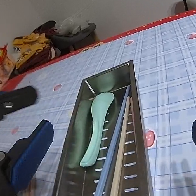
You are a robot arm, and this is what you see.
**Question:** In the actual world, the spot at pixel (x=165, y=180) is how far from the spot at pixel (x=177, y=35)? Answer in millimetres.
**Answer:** 321 millimetres.

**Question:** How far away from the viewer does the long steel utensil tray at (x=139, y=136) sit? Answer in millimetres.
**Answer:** 158 millimetres.

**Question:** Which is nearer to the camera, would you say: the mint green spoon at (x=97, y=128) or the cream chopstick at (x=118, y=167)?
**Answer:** The cream chopstick.

